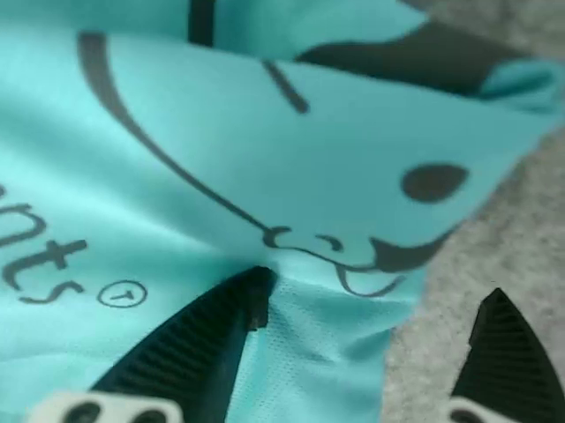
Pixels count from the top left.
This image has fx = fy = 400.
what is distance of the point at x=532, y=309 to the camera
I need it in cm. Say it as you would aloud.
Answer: Fifteen centimetres
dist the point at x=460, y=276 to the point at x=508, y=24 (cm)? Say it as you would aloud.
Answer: Eight centimetres
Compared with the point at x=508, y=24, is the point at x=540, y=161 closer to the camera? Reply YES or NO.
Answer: NO
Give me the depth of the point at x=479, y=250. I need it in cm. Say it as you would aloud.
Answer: Twelve centimetres
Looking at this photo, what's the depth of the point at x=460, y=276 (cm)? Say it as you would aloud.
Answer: Thirteen centimetres
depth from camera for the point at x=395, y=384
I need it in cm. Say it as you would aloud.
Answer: Eighteen centimetres
